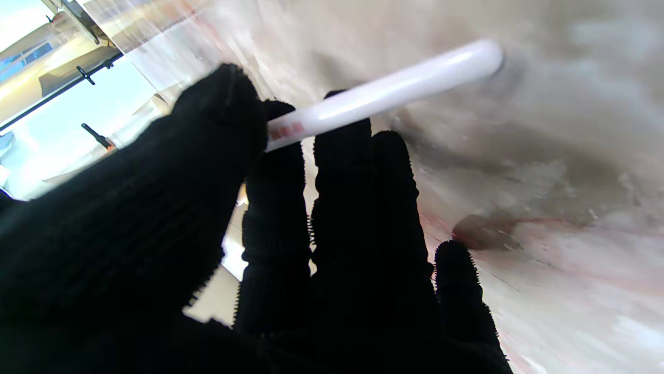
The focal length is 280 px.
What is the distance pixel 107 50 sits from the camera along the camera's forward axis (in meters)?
1.356

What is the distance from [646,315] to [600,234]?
41 mm

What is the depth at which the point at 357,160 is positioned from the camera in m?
0.100

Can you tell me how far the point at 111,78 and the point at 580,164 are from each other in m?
1.633

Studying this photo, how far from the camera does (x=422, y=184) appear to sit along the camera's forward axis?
136 mm

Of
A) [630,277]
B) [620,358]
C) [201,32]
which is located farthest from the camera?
[201,32]

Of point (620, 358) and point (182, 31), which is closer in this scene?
point (620, 358)

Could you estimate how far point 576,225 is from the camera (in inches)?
3.47

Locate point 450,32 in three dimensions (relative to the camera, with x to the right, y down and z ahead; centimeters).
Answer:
(2.9, -4.1, 7.2)

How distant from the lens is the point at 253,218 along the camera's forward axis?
0.384ft

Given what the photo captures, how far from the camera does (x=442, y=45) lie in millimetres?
76

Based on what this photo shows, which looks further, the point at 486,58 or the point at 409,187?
the point at 409,187

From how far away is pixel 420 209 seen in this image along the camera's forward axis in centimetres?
15.5

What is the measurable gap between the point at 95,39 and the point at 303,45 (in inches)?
74.16

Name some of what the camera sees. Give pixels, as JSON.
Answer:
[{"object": "white makeup brush", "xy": [384, 90]}]

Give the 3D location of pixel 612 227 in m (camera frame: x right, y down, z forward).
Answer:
(0.079, 0.010, 0.079)

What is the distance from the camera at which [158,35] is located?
0.910ft

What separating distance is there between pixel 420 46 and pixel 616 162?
5.6 cm
